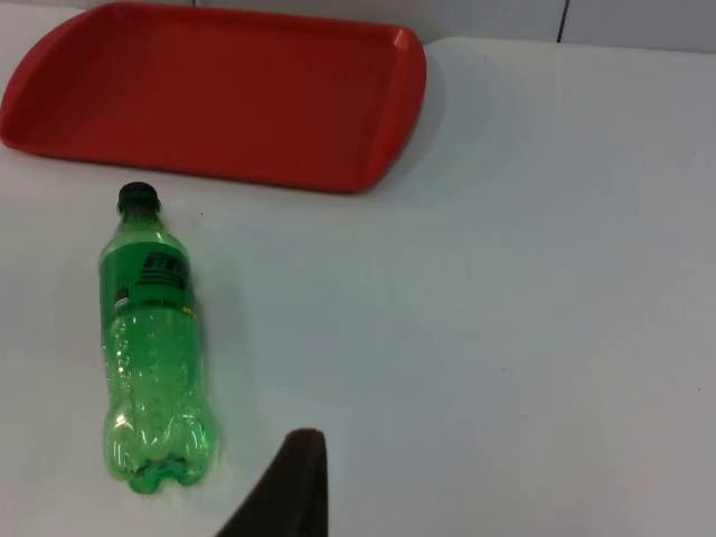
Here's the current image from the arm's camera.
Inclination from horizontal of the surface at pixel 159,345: 21 deg
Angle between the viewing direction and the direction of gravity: 41 deg
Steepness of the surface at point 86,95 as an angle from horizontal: 1 deg
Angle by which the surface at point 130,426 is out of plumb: 64 deg
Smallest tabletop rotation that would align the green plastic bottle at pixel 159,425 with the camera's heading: 12 deg
